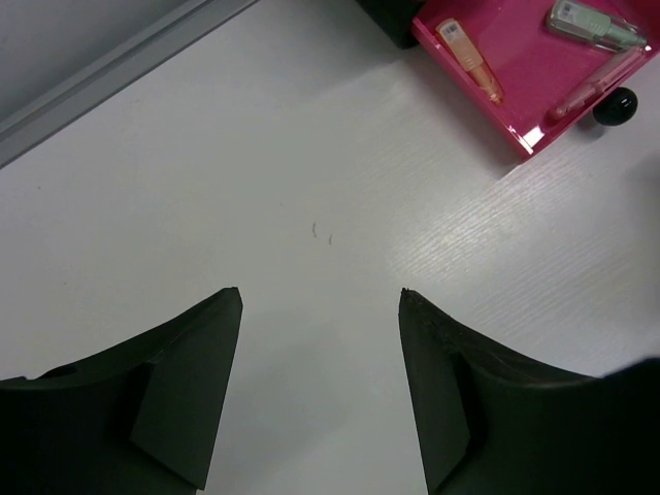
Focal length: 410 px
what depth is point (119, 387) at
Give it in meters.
0.069 meters
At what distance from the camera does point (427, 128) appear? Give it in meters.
0.358 meters
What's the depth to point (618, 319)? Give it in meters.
0.330 meters
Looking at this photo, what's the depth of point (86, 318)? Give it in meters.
0.357 meters
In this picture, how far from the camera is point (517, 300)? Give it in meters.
0.337 meters
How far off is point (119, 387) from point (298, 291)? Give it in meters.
0.281 meters
